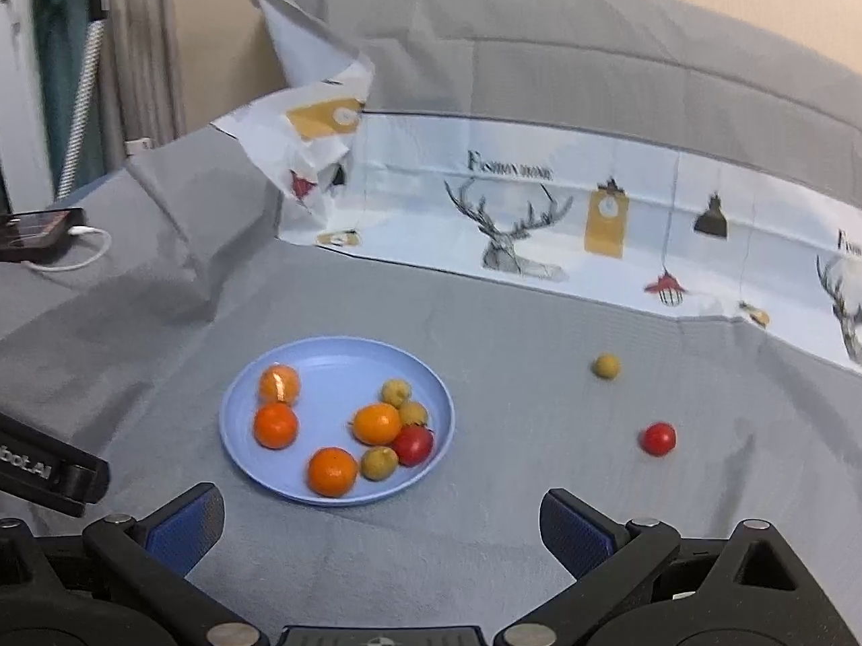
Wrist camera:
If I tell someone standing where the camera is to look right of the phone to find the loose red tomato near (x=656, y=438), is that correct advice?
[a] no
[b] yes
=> [b]
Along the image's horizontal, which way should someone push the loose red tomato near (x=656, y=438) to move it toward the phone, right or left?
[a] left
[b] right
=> [a]
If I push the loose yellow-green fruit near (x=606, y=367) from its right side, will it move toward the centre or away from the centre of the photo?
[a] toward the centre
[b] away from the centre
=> [a]
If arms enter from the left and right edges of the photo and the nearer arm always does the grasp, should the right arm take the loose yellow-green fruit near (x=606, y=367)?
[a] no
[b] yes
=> [b]
